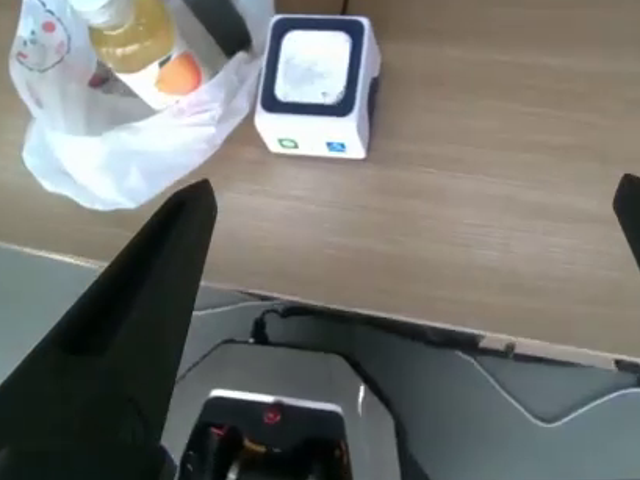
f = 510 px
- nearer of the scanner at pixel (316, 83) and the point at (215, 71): scanner at pixel (316, 83)
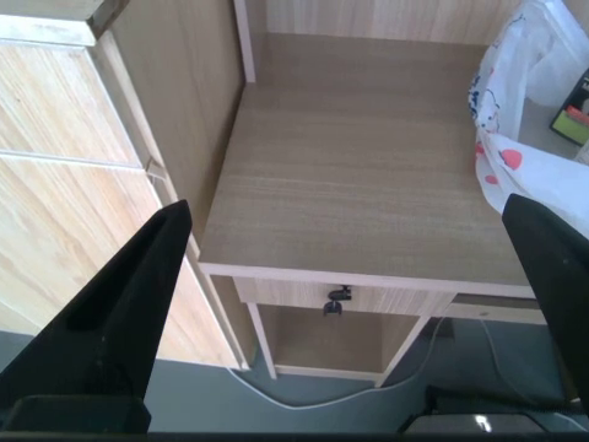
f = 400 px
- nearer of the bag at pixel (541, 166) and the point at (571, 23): bag at pixel (541, 166)
